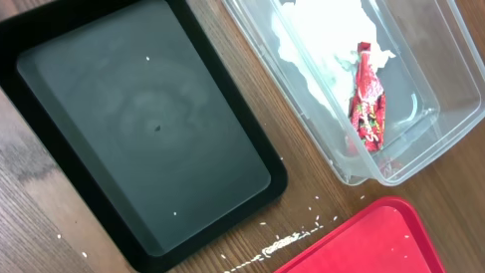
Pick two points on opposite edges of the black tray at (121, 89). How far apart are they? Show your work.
Actual size ~ 20.2 cm
Edges: (58, 162), (218, 57)
Size in pixels = sqrt((218 - 58)**2 + (162 - 57)**2) = 191 px
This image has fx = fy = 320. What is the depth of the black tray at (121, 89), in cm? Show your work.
Distance = focal length * actual size / size in pixels = 320 * 20.2 / 191 = 33.8 cm
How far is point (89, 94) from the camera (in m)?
0.338
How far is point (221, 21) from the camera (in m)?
0.376
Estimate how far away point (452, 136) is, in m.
0.354
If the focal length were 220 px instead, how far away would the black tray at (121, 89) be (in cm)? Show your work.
Distance = focal length * actual size / size in pixels = 220 * 20.2 / 191 = 23.3 cm
